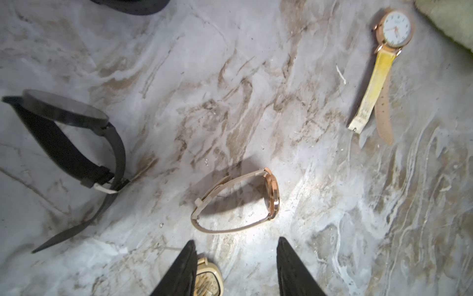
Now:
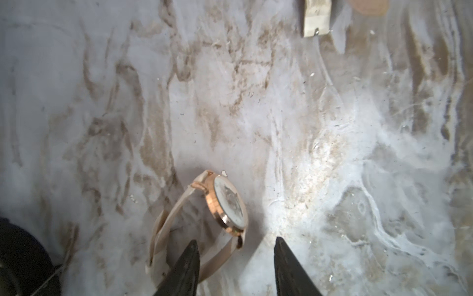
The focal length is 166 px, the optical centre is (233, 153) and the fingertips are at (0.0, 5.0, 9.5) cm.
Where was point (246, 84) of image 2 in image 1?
[307, 134]
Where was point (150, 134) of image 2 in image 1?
[239, 129]
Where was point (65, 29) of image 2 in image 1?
[225, 38]
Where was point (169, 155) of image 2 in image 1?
[244, 148]
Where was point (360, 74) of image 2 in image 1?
[364, 164]
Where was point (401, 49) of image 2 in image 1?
[386, 163]
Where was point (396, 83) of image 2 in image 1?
[378, 179]
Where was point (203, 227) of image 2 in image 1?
[239, 204]
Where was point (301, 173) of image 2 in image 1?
[311, 201]
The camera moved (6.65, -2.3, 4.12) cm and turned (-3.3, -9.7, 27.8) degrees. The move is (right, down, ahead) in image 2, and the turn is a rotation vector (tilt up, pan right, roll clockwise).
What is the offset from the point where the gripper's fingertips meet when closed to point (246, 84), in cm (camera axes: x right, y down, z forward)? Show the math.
Same point in image 1: (307, 134)
Lens distortion: small
With the camera's turn undone = (307, 134) rotated by (3.3, 9.7, -27.8) degrees = (322, 79)
Disparity in x = 322 - 246 = 76 px
Pixels from centre = 322 - 233 = 89 px
Depth = (focal length * move right - pixels from centre * move ahead) / disparity = (166 * 6.65 - 89 * 4.12) / 76 = (1103.9 - 366.68) / 76 = 737.22 / 76 = 9.7 cm
Right of the camera: about 0.8 cm
Down from the camera: about -3.7 cm
From the fingertips = (right, down, depth) - fingertips = (0.8, -3.7, 9.7) - (0.0, 5.0, 9.5) = (0.8, -8.7, 0.2) cm
Is that point where the fingertips would close? no
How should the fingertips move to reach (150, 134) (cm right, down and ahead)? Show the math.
Same point in image 1: (239, 129)
Lens distortion: small
With the camera's turn undone = (239, 129) rotated by (3.3, 9.7, -27.8) degrees = (252, 112)
Disparity in x = 252 - 150 = 102 px
Pixels from centre = 252 - 233 = 19 px
Depth = (focal length * move right - pixels from centre * move ahead) / disparity = (166 * 6.65 - 19 * 4.12) / 102 = (1103.9 - 78.28) / 102 = 1025.62 / 102 = 10.1 cm
Right of the camera = (x - centre x) * depth / focal length = (150 - 233) * 10.1 / 166 = -5.0 cm
Down from the camera = (y - centre y) * depth / focal length = (134 - 153) * 10.1 / 166 = -1.2 cm
From the fingertips = (right, down, depth) - fingertips = (-5.0, -1.2, 10.1) - (0.0, 5.0, 9.5) = (-5.0, -6.2, 0.6) cm
Is that point where the fingertips would close? no
